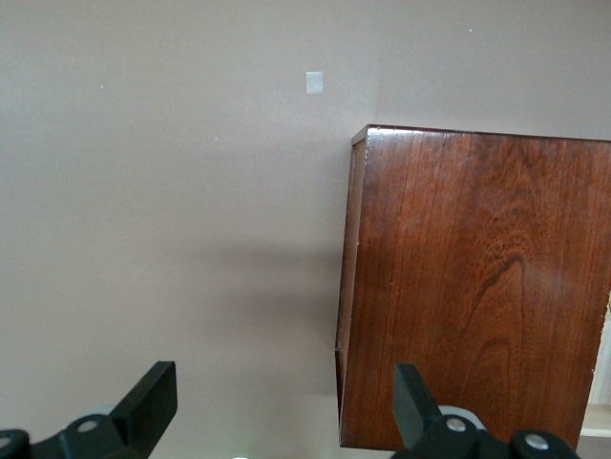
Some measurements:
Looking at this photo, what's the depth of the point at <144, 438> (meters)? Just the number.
0.124

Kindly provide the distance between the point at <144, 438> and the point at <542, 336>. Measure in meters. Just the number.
0.387

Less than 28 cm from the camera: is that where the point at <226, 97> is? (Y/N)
N

